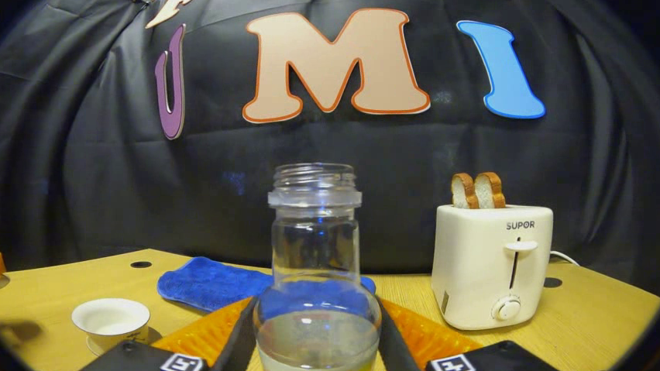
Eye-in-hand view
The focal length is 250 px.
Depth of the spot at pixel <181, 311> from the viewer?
approx. 0.284 m
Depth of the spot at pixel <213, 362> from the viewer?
approx. 0.063 m
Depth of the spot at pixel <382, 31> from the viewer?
approx. 0.446 m
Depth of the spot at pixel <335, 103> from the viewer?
approx. 0.467 m
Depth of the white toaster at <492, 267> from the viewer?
approx. 0.214 m
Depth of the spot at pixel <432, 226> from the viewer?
approx. 0.456 m
